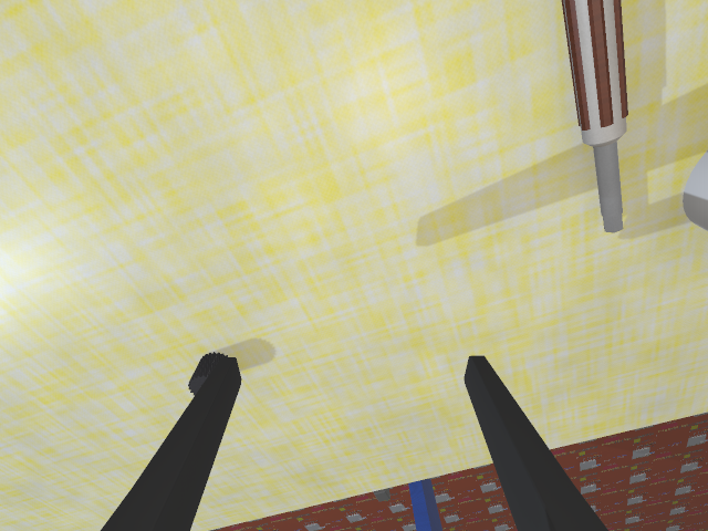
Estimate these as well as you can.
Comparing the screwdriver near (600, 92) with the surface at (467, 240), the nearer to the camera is the screwdriver near (600, 92).
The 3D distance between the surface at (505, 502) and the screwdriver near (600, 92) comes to 2826 mm.
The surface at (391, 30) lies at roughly 130 mm from the camera.
